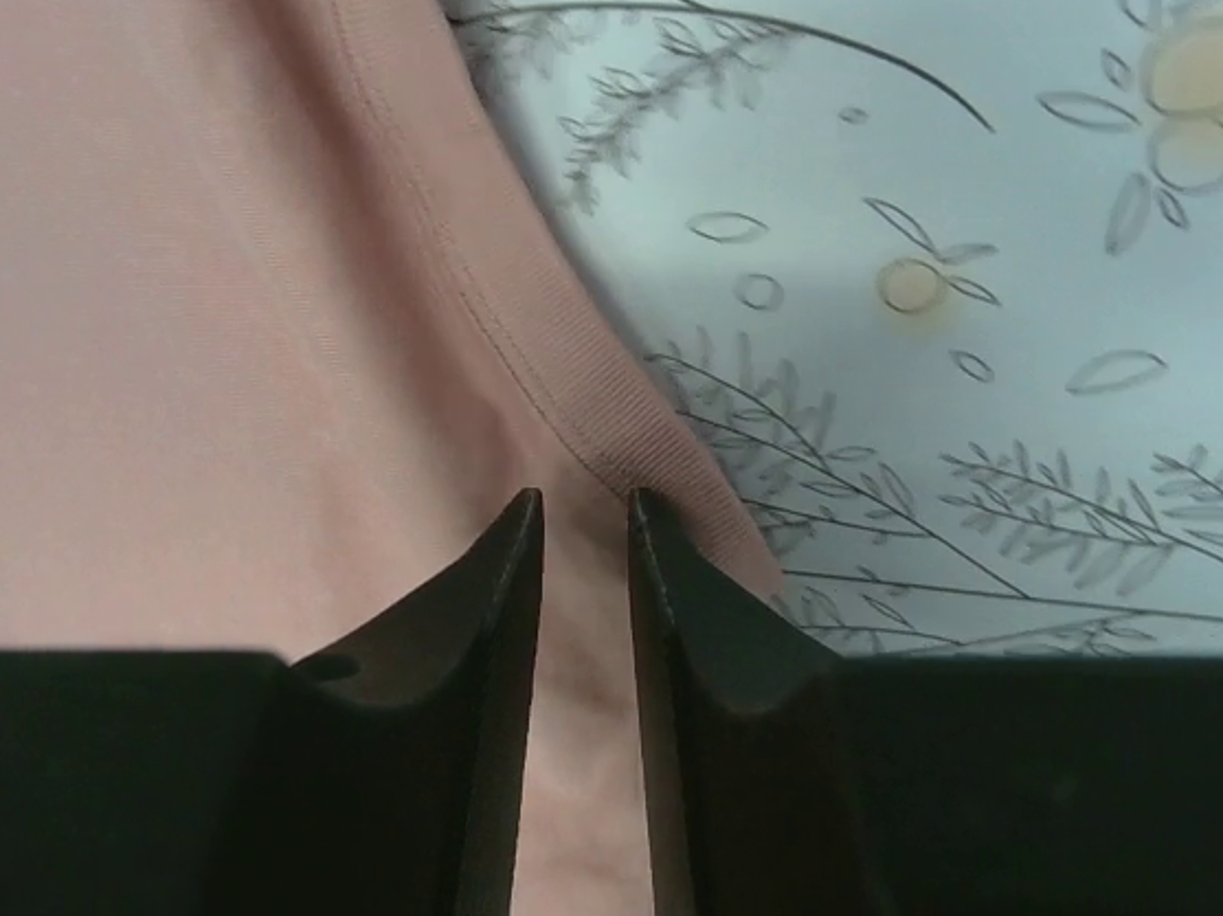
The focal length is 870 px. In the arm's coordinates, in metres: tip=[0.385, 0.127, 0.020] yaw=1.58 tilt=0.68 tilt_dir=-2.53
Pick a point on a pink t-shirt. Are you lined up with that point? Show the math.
Pink t-shirt: at (242, 321)
Going straight down, the gripper lands at: (593, 499)
Gap right in the picture: about -0.079 m
Gap up in the picture: about 0.025 m
Picture right, in the arm's axes = (cos(yaw), sin(yaw)) = (cos(1.58), sin(1.58)) = (-0.009, 1.000)
Picture up, in the arm's axes = (-sin(yaw), cos(yaw)) = (-1.000, -0.009)
Move = gap right * picture right + gap up * picture up = -0.079 * (-0.009, 1.000) + 0.025 * (-1.000, -0.009) = (-0.024, -0.079) m
Target = tip + move = (0.385, 0.127) + (-0.024, -0.079) = (0.361, 0.048) m
Length of the move = sqrt((-0.024)^2 + (-0.079)^2) = 0.083 m
Lined up (within 0.02 m)? 0.083 >= 0.02, so no
